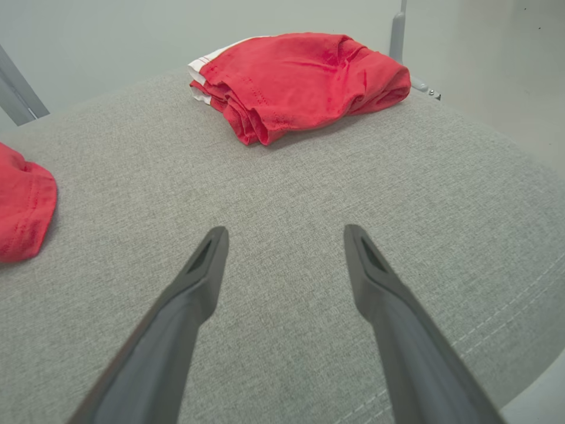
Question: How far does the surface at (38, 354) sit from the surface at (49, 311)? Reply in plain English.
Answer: As the crow flies, the surface at (49, 311) to the surface at (38, 354) is 2.4 cm.

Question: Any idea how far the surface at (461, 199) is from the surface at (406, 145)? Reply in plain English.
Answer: The vector from the surface at (461, 199) to the surface at (406, 145) has a length of 6.0 cm.

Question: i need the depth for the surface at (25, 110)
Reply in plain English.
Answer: Relative to the camera, the surface at (25, 110) sits at a depth of 59.4 cm.

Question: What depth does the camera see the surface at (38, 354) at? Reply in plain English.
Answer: The estimated depth of the surface at (38, 354) from the camera is 14.8 cm.

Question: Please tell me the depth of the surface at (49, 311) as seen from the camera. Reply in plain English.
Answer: The surface at (49, 311) lies at roughly 16.1 cm from the camera.

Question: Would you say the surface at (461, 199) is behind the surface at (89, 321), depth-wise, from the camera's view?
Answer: Yes.

